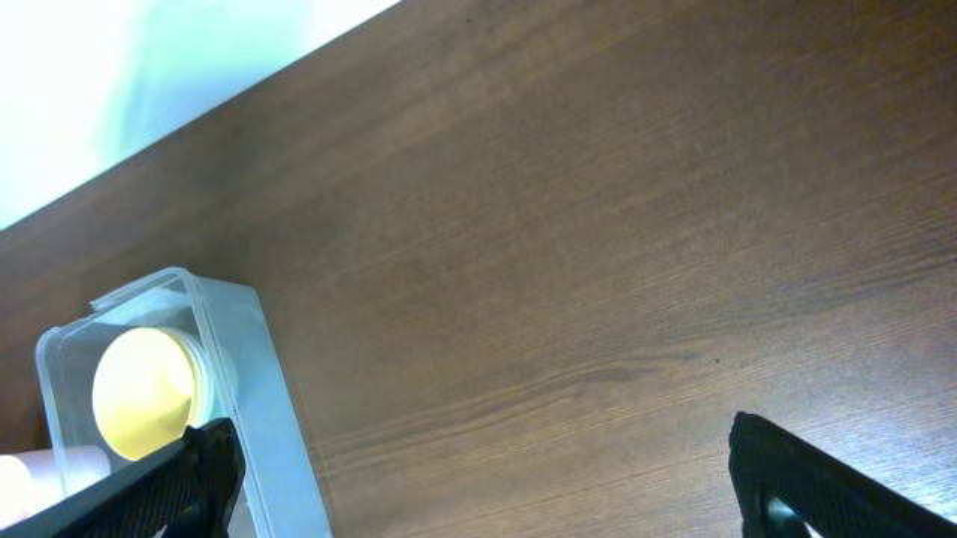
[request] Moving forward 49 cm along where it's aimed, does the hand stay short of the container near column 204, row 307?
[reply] no
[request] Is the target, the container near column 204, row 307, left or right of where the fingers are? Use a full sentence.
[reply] For alignment with the container near column 204, row 307, the direction of travel is left.
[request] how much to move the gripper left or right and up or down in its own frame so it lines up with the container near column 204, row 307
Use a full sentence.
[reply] The alignment correction needed for the container near column 204, row 307 in the tool frame is 23.0 cm left and 12.9 cm down.
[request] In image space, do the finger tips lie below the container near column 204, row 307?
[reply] Yes.
